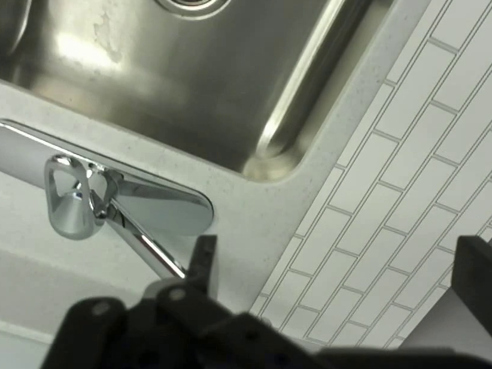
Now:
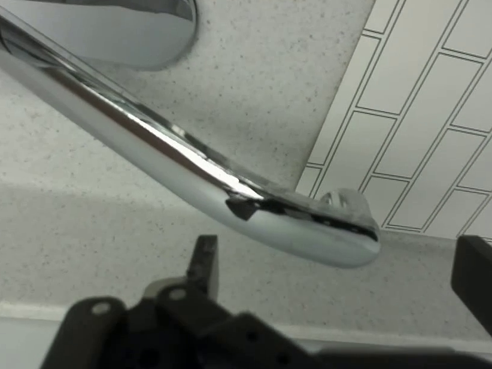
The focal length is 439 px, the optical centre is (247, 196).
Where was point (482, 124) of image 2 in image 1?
[361, 288]
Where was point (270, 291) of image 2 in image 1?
hidden
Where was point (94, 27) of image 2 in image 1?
[163, 214]
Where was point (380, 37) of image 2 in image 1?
[304, 238]
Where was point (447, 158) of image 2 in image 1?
[343, 303]
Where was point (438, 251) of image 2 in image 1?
hidden
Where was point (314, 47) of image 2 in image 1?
[270, 237]
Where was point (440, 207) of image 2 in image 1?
[340, 332]
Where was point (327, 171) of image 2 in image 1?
[273, 300]
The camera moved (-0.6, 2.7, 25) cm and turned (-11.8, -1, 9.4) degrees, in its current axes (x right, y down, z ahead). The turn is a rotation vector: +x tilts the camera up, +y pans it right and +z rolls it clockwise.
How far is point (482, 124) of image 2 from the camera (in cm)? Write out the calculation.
In image 1: (361, 288)
Lens distortion: small
Without the rotation = (361, 288) rotated by (11.8, 1, -9.4) degrees = (373, 177)
Disparity in x = 373 - 482 = -109 px
Pixels from centre = 373 - 247 = 126 px
Depth = (focal length · move right - pixels from centre · move ahead) / disparity = (439 · (-0.6) - 126 · 25) / (-109) = (-263.4 - 3150) / (-109) = -3413.4 / (-109) = 31.3 cm
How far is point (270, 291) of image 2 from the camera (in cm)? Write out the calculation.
In image 1: hidden, so can't triangulate
Depth ≈ 30.3 cm
